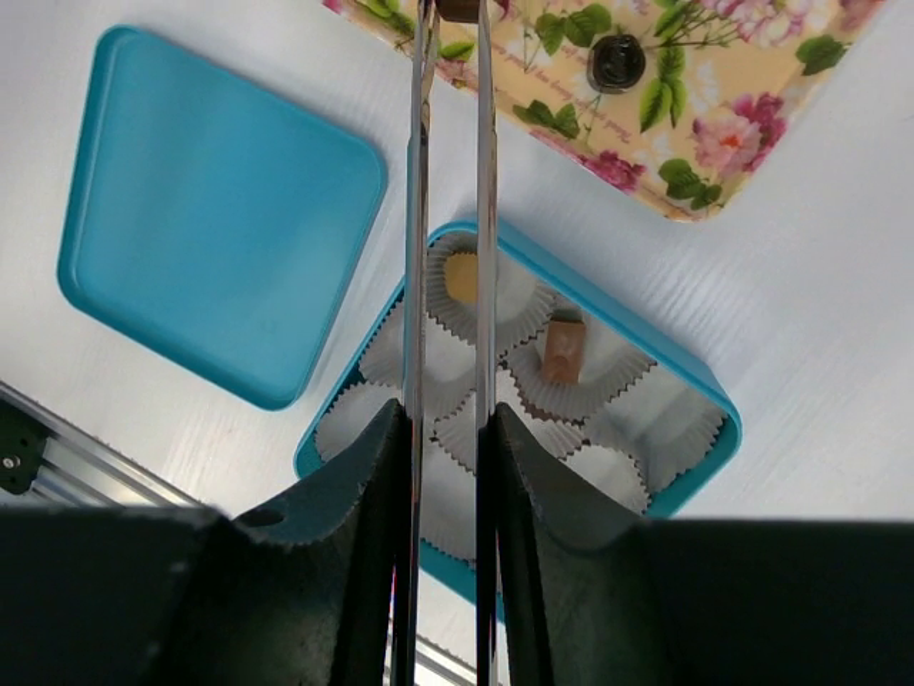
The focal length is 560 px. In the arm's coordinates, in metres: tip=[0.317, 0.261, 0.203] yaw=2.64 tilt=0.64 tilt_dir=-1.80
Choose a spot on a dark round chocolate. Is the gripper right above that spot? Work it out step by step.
Dark round chocolate: at (617, 65)
Spot straight below the gripper: (512, 298)
Error right in the image: about 0.046 m
Error up in the image: about 0.115 m
Image right, in the arm's axes = (cos(yaw), sin(yaw)) = (cos(2.64), sin(2.64)) = (-0.877, 0.481)
Image up, in the arm's axes = (-sin(yaw), cos(yaw)) = (-0.481, -0.877)
Move = error right * image right + error up * image up = 0.046 * (-0.877, 0.481) + 0.115 * (-0.481, -0.877) = (-0.096, -0.079) m
Target = tip + move = (0.317, 0.261) + (-0.096, -0.079) = (0.221, 0.182) m
Distance to move = sqrt((-0.096)^2 + (-0.079)^2) = 0.124 m
Lined up (within 0.02 m)? 0.124 >= 0.02, so no
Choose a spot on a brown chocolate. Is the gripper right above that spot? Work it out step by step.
Brown chocolate: at (563, 360)
Spot straight below the gripper: (512, 298)
Error right in the image: about 0.029 m
Error up in the image: about -0.036 m
Image right, in the arm's axes = (cos(yaw), sin(yaw)) = (cos(2.64), sin(2.64)) = (-0.877, 0.481)
Image up, in the arm's axes = (-sin(yaw), cos(yaw)) = (-0.481, -0.877)
Move = error right * image right + error up * image up = 0.029 * (-0.877, 0.481) + (-0.036) * (-0.481, -0.877) = (-0.008, 0.046) m
Target = tip + move = (0.317, 0.261) + (-0.008, 0.046) = (0.309, 0.307) m
Distance to move = sqrt((-0.008)^2 + 0.046^2) = 0.047 m
Lined up (within 0.02 m)? 0.047 >= 0.02, so no
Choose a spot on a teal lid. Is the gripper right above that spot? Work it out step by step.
Teal lid: at (223, 207)
Spot straight below the gripper: (512, 298)
Error right in the image: about -0.183 m
Error up in the image: about 0.045 m
Image right, in the arm's axes = (cos(yaw), sin(yaw)) = (cos(2.64), sin(2.64)) = (-0.877, 0.481)
Image up, in the arm's axes = (-sin(yaw), cos(yaw)) = (-0.481, -0.877)
Move = error right * image right + error up * image up = -0.183 * (-0.877, 0.481) + 0.045 * (-0.481, -0.877) = (0.139, -0.127) m
Target = tip + move = (0.317, 0.261) + (0.139, -0.127) = (0.456, 0.134) m
Distance to move = sqrt(0.139^2 + (-0.127)^2) = 0.188 m
Lined up (within 0.02 m)? 0.188 >= 0.02, so no
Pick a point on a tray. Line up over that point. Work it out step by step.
Tray: at (680, 135)
Spot straight below the gripper: (512, 298)
Error right in the image: about 0.081 m
Error up in the image: about 0.085 m
Image right, in the arm's axes = (cos(yaw), sin(yaw)) = (cos(2.64), sin(2.64)) = (-0.877, 0.481)
Image up, in the arm's axes = (-sin(yaw), cos(yaw)) = (-0.481, -0.877)
Move = error right * image right + error up * image up = 0.081 * (-0.877, 0.481) + 0.085 * (-0.481, -0.877) = (-0.112, -0.036) m
Target = tip + move = (0.317, 0.261) + (-0.112, -0.036) = (0.205, 0.225) m
Distance to move = sqrt((-0.112)^2 + (-0.036)^2) = 0.118 m
Lined up before moving (within 0.02 m)? 0.118 >= 0.02, so no
